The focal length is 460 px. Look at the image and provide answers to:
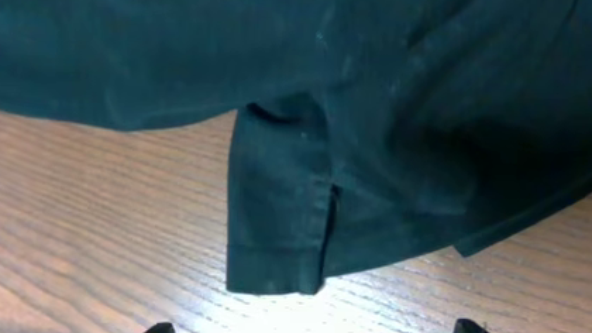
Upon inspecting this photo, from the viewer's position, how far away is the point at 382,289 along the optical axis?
17.9 centimetres

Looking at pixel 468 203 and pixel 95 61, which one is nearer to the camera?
pixel 468 203

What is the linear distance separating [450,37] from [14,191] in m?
0.228

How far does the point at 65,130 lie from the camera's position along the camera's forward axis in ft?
0.782

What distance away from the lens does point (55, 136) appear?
0.788 feet

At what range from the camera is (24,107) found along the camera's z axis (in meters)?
0.241

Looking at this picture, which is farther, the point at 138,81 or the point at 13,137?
the point at 13,137

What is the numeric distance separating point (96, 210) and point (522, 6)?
20.4cm

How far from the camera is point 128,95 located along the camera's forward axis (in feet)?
0.708

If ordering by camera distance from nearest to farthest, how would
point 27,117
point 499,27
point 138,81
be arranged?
point 499,27 → point 138,81 → point 27,117

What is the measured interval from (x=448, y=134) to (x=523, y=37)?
4.0 cm

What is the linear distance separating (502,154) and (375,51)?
0.059 metres

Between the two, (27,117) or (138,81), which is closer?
(138,81)

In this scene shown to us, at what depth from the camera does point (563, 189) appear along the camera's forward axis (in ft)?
0.519

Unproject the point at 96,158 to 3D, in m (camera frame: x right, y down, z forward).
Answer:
(-0.099, -0.004, 0.230)

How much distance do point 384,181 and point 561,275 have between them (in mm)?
72

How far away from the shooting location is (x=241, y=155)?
0.201 meters

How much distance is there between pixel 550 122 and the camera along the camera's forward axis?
0.155 m

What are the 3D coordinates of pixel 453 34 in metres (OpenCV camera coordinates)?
(0.054, -0.045, 0.156)

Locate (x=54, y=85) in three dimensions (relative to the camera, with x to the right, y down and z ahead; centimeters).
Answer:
(-11.9, -4.0, 23.1)

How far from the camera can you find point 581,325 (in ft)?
0.510

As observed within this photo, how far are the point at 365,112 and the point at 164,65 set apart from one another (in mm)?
96

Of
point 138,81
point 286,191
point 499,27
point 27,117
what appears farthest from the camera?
point 27,117
